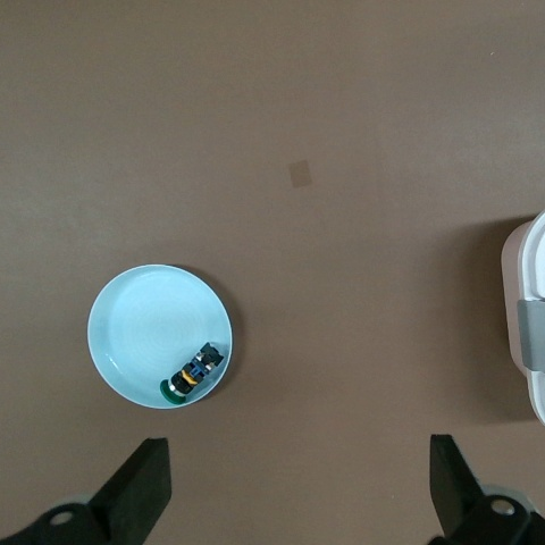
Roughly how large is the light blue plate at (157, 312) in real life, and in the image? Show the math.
True size: about 18.4 cm
Edges: (87, 336), (231, 336)
Size in the image = 231 - 87 = 144 px
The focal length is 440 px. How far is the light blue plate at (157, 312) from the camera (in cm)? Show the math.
Distance = focal length * true size / size in the image = 440 * 18.4 / 144 = 56.2 cm
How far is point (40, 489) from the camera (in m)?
0.600
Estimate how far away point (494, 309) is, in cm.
54.2
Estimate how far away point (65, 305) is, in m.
0.571
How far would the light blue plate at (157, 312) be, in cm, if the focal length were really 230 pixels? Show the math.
Distance = focal length * true size / size in the image = 230 * 18.4 / 144 = 29.4 cm
